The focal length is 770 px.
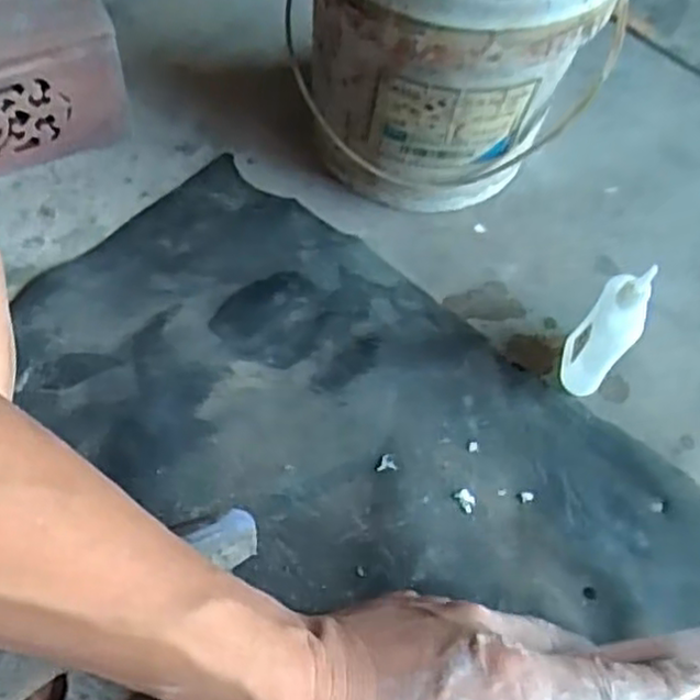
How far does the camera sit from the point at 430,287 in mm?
548

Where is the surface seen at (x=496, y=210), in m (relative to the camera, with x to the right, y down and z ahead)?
(0.105, -0.101, 0.590)

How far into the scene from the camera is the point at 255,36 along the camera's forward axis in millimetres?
668

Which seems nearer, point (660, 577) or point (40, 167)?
point (660, 577)

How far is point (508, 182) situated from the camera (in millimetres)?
591

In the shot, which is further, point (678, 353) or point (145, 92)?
point (145, 92)

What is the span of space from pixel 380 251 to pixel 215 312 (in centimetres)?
12.8

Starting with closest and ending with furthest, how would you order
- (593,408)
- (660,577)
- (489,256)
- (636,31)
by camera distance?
(660,577), (593,408), (489,256), (636,31)

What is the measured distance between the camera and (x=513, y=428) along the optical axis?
0.496 meters

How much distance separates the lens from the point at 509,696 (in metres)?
0.286

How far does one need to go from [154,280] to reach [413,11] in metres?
0.230

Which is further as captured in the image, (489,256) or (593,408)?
(489,256)

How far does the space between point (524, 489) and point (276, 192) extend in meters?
0.275

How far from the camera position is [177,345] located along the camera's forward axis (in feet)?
1.591

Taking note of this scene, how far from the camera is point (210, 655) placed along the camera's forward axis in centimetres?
23.6

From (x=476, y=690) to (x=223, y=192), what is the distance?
1.313 ft

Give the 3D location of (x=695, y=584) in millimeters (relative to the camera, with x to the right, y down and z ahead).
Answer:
(193, 133, 452)

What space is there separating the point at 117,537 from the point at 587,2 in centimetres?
38.4

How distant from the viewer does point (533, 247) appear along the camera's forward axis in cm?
57.7

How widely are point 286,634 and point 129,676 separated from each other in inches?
2.24

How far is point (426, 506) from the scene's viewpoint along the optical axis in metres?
0.448

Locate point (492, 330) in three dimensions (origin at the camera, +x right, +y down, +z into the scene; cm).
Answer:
(9.4, -1.2, 53.6)

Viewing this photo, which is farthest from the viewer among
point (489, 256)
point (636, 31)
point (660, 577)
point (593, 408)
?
point (636, 31)
